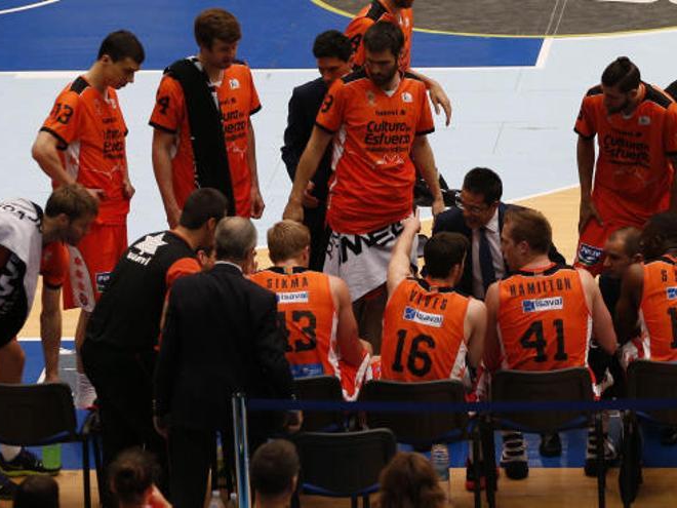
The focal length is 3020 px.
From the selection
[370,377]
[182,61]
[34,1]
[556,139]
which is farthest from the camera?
[34,1]

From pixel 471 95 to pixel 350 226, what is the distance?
13046 mm

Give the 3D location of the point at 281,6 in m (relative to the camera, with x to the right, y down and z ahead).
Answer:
(-0.72, -3.13, 38.29)

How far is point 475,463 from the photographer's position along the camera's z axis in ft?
46.2

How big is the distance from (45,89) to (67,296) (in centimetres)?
1359

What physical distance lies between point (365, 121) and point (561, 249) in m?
5.42

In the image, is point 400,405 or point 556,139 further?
point 556,139

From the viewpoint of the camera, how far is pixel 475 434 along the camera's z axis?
1405cm

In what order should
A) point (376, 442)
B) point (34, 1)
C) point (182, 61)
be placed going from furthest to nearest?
point (34, 1), point (182, 61), point (376, 442)

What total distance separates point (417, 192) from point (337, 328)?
20.5 ft

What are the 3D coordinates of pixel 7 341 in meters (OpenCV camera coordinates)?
(-1.74, 0.46, 15.90)

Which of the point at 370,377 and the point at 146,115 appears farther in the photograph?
the point at 146,115

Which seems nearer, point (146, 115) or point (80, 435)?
point (80, 435)

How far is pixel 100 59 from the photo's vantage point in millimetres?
18072

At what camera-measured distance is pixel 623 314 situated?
52.7ft

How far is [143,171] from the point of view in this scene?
27.6m

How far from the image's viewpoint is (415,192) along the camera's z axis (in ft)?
70.2

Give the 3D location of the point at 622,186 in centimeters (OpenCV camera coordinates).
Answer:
(175, -42, 1863)

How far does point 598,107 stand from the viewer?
60.7 feet

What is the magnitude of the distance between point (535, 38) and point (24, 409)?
21.2 m

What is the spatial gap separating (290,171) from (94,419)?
5.48 meters

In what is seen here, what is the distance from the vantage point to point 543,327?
14.9 metres

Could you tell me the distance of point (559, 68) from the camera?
32.5 meters
